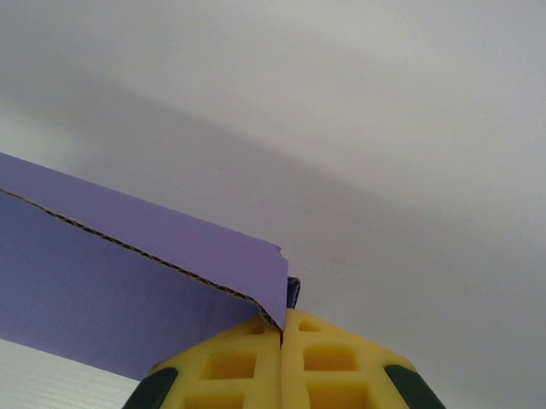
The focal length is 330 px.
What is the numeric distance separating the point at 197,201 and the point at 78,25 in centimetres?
16.1

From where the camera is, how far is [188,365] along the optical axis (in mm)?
65

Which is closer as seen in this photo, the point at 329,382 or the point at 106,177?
the point at 329,382

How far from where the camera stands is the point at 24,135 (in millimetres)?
210

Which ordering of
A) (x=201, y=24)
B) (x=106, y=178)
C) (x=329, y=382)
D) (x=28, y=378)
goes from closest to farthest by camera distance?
1. (x=329, y=382)
2. (x=28, y=378)
3. (x=106, y=178)
4. (x=201, y=24)

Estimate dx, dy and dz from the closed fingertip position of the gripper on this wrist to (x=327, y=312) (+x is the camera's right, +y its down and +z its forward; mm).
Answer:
(31, 30, 108)

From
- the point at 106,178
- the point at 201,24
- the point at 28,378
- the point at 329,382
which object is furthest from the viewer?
the point at 201,24

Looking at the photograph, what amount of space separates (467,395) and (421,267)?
0.259 ft

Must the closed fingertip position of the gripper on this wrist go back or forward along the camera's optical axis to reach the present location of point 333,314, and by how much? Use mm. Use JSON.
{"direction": "forward", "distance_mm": 108}

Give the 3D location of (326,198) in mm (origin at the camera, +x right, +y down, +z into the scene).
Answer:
(34, -4, 224)

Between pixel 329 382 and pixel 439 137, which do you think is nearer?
pixel 329 382

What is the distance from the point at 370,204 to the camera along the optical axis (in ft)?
0.743

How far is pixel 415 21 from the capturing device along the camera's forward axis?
281 mm

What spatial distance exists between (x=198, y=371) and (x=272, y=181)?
0.167 m

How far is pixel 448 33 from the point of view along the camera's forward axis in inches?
11.06

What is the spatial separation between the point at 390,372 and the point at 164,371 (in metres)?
0.043

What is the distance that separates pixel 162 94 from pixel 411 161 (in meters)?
0.183

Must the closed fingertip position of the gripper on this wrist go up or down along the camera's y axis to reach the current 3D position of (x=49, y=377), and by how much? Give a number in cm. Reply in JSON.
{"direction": "down", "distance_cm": 5.6}

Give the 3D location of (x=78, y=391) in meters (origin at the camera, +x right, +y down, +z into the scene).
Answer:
(-0.104, 0.099, 0.174)

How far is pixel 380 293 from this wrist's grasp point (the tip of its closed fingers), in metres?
0.134

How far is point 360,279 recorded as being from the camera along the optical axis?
210 mm

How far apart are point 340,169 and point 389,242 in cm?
5.9

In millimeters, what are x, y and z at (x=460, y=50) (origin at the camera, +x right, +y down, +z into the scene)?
(156, -129, 277)

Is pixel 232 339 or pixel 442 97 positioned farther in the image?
pixel 442 97

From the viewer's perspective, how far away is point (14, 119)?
0.697ft

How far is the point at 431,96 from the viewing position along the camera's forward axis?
10.22 inches

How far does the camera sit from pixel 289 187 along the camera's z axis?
223mm
